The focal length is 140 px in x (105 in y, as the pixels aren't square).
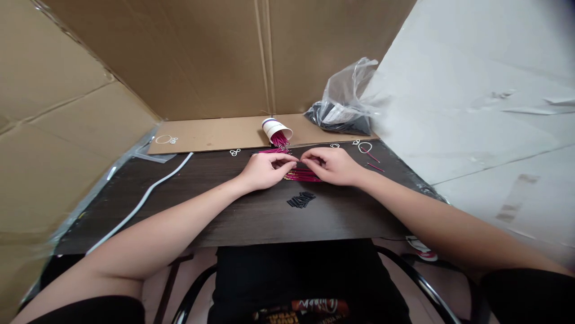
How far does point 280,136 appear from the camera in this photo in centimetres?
43.8

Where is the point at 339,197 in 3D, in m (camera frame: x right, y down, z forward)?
(0.130, 0.104, 0.326)

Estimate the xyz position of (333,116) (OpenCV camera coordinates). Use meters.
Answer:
(0.141, -0.167, 0.390)

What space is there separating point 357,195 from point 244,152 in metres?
0.337

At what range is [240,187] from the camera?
0.269 meters

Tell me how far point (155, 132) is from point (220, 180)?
0.359 meters

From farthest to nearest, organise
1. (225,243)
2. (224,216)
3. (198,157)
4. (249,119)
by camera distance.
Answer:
(249,119)
(198,157)
(224,216)
(225,243)

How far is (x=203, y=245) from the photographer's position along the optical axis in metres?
0.272

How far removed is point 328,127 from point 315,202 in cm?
28.8

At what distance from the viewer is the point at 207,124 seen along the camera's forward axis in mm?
498

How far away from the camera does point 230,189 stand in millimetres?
266

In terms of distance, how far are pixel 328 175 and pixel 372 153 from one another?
23.3 cm

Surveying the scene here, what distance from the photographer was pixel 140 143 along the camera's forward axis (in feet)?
1.510

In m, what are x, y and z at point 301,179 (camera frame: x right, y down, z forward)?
(0.049, 0.053, 0.356)

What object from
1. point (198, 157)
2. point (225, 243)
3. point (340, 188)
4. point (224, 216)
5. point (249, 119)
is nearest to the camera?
point (225, 243)

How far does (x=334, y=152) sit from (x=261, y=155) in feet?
0.464

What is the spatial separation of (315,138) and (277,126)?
133mm

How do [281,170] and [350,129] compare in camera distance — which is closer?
[281,170]

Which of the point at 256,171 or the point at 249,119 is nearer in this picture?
the point at 256,171

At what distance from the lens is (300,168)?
374 millimetres

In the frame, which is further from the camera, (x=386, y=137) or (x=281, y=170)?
(x=386, y=137)

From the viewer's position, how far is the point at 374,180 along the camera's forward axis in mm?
268

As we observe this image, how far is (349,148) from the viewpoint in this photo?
1.432ft
